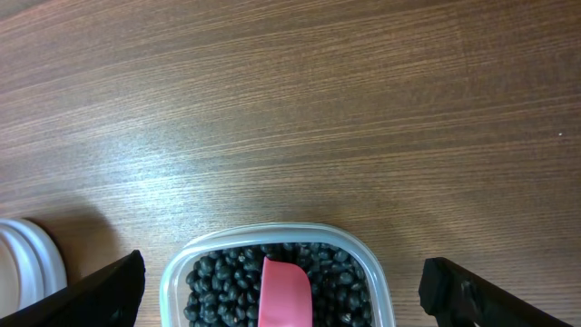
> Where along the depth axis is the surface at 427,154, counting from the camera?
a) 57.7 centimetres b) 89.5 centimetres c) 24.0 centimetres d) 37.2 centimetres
c
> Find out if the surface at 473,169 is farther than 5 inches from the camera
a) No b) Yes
b
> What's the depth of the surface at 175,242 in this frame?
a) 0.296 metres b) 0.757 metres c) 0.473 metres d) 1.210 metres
a
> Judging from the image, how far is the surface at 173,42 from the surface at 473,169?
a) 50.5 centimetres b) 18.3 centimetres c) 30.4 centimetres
c
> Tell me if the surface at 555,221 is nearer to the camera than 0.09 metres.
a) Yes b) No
b
